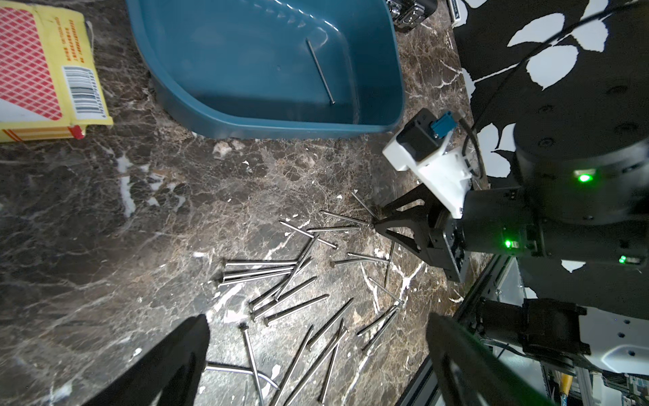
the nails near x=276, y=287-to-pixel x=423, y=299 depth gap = 14.1 cm
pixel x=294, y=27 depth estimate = 25.3 cm
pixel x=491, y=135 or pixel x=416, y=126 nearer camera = pixel x=416, y=126
